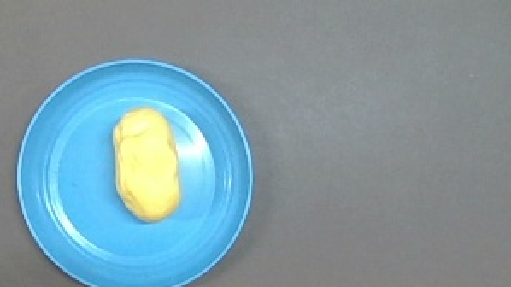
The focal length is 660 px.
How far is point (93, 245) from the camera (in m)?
0.57
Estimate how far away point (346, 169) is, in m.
0.57
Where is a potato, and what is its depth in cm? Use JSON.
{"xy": [149, 164], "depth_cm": 51.7}
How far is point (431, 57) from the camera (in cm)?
56.4
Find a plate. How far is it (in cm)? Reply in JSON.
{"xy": [64, 188], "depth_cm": 56.8}
